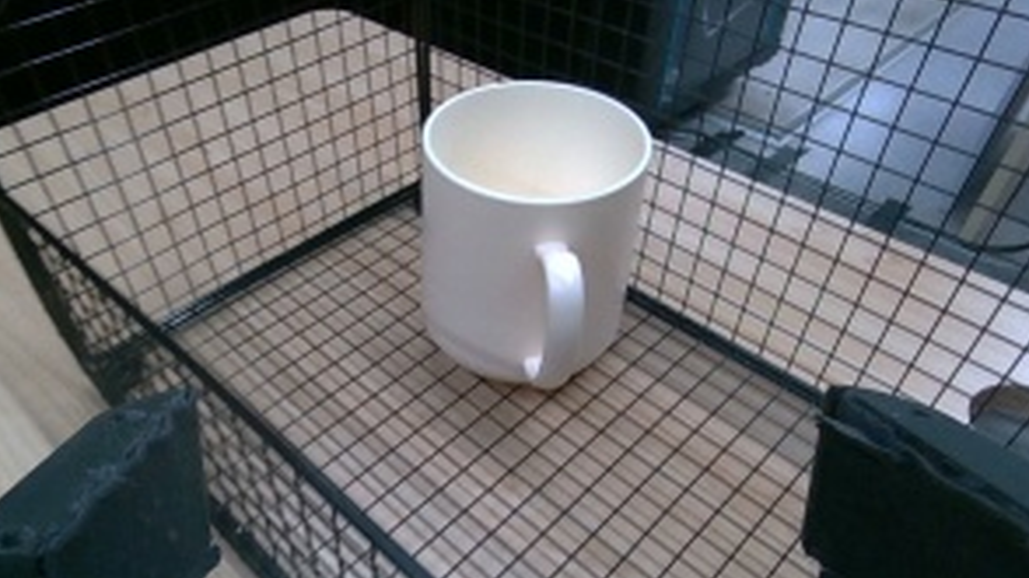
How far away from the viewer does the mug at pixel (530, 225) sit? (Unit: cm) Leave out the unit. 24.5
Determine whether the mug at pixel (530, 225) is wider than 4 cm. Yes
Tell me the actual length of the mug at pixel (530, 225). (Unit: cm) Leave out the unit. 11.6
